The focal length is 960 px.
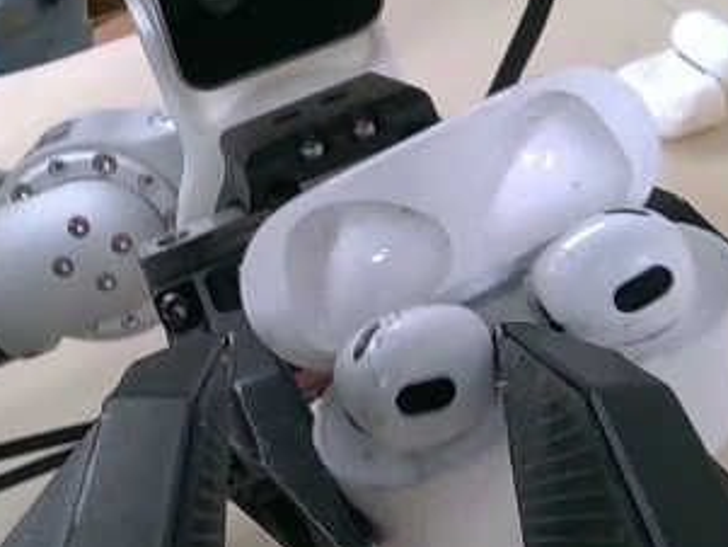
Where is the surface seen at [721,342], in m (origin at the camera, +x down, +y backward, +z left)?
(0.008, -0.113, -0.041)

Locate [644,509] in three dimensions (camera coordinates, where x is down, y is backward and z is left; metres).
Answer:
(0.016, -0.066, -0.019)

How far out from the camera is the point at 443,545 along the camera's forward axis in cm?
11.2

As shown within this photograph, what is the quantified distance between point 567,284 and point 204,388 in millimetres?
45

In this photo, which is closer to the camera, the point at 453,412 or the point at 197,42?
the point at 453,412

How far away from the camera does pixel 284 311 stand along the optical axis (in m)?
0.107

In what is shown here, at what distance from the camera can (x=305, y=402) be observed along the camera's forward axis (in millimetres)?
121

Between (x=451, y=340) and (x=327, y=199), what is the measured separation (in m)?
0.021

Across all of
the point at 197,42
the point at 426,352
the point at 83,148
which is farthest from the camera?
the point at 83,148

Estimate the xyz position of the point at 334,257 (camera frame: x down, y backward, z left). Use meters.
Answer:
(-0.002, -0.109, 0.003)

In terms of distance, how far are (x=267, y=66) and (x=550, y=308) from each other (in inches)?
3.58

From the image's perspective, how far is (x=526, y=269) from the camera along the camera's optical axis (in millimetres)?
113

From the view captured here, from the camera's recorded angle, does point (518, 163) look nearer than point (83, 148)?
Yes

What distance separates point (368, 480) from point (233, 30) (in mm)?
95

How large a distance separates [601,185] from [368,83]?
0.082m

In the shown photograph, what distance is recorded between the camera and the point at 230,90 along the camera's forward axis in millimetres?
184

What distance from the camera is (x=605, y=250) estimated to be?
108 millimetres

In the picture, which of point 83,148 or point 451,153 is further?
point 83,148

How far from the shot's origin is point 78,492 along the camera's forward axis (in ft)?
0.221

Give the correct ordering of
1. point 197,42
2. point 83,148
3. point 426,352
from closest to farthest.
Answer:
point 426,352 → point 197,42 → point 83,148

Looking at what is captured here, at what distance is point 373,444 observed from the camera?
0.359 ft

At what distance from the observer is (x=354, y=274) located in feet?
0.358

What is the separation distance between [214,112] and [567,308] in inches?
4.00
